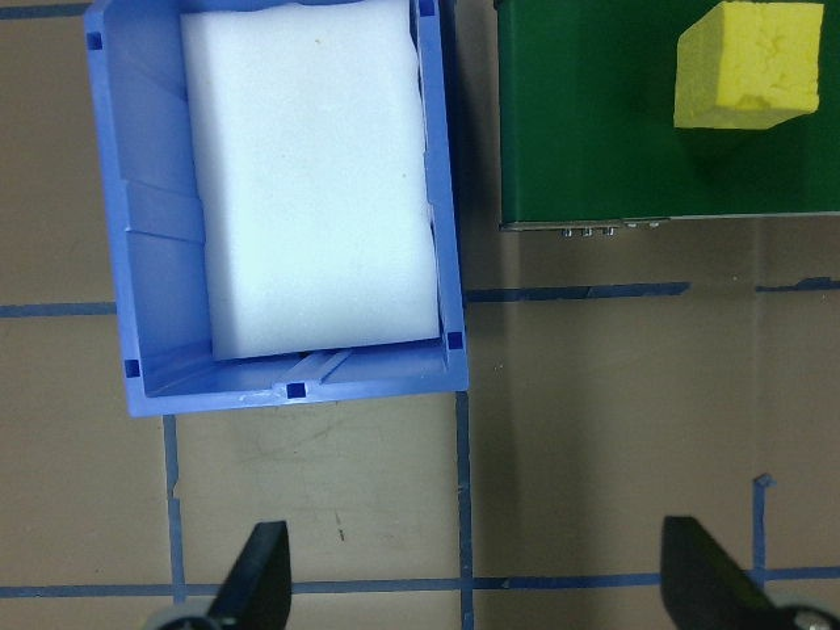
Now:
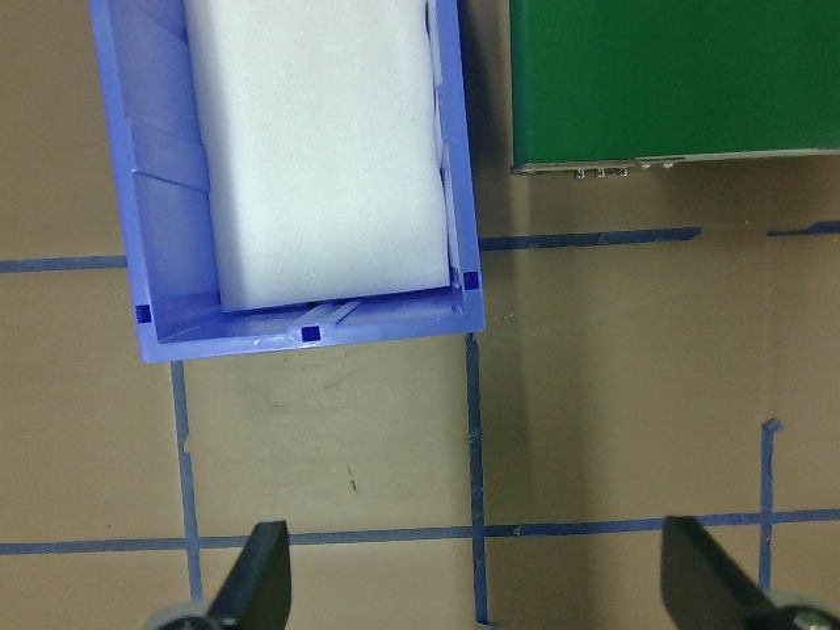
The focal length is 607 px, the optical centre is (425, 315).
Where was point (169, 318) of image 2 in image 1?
[159, 371]
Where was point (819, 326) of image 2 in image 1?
[809, 381]
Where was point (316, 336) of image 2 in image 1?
[302, 393]
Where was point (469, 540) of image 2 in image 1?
[457, 592]
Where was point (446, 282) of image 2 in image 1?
[436, 334]
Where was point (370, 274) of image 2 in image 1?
[361, 326]
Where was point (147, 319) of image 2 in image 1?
[136, 373]
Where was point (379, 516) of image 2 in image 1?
[367, 566]
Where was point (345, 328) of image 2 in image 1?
[331, 385]
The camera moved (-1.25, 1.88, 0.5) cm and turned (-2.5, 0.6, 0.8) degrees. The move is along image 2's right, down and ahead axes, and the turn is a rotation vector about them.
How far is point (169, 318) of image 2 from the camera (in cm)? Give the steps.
Same point in image 1: (159, 371)
Lens distortion: small
Corrected for the turn = (159, 371) rotated by (2.5, -0.6, -0.8) degrees = (153, 348)
Disparity in y = 348 - 318 = 30 px
Pixels from centre = 348 - 315 = 33 px
Depth = (focal length * move down - pixels from centre * move ahead) / disparity = (607 * 1.88 - 33 * 0.5) / 30 = (1141.16 - 16.5) / 30 = 1124.66 / 30 = 37.5 cm
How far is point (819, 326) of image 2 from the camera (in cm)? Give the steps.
Same point in image 1: (809, 381)
Lens distortion: small
Corrected for the turn = (809, 381) rotated by (2.5, -0.6, -0.8) degrees = (799, 349)
Disparity in y = 349 - 326 = 23 px
Pixels from centre = 349 - 315 = 34 px
Depth = (focal length * move down - pixels from centre * move ahead) / disparity = (607 * 1.88 - 34 * 0.5) / 23 = (1141.16 - 17) / 23 = 1124.16 / 23 = 48.9 cm
